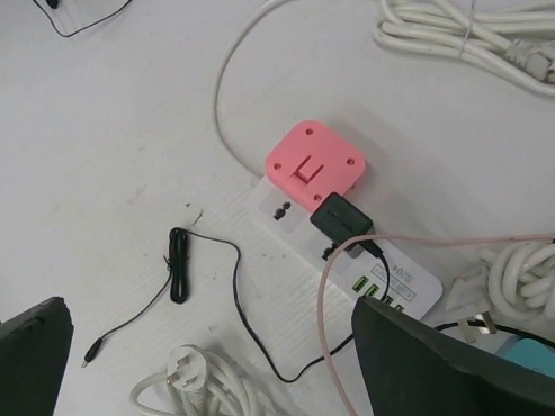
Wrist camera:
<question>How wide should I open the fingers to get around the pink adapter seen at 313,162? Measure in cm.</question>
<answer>6.4 cm</answer>
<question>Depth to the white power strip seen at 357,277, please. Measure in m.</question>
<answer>0.352 m</answer>
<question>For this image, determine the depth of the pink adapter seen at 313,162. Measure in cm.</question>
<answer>35.8 cm</answer>
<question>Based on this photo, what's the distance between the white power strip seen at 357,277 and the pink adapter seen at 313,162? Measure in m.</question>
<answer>0.090 m</answer>
